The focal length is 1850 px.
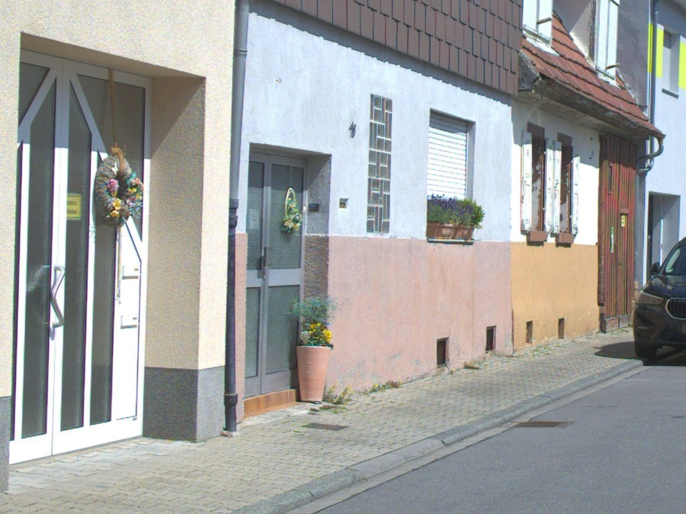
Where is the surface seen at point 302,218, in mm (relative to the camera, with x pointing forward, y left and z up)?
(15139, 328, 311)

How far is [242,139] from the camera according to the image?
42.7ft

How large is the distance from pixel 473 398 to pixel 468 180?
3.66 metres

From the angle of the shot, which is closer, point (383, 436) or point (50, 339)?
point (50, 339)

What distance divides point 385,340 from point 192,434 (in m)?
4.39

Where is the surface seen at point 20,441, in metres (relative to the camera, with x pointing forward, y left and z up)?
(10.12, 1.75, -0.99)

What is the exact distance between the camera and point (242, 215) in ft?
42.9

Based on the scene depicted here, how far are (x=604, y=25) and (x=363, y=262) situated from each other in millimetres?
14137

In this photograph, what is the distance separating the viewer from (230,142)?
12843 mm

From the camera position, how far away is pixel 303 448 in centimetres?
1273

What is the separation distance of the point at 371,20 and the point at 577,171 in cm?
983

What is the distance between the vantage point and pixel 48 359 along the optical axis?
11406 mm

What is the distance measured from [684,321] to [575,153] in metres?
3.26

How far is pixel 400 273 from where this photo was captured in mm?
17266

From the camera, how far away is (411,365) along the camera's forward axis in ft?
58.1

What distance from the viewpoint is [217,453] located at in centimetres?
1233

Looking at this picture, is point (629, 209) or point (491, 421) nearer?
point (491, 421)

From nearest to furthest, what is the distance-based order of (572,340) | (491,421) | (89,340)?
1. (89,340)
2. (491,421)
3. (572,340)

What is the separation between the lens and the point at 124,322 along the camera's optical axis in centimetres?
1233

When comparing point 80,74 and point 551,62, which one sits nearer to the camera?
point 80,74

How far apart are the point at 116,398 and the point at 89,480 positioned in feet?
5.06

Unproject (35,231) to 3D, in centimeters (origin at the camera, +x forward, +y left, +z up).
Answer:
(1106, 182, 15)

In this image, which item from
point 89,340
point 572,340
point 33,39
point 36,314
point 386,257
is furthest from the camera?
point 572,340
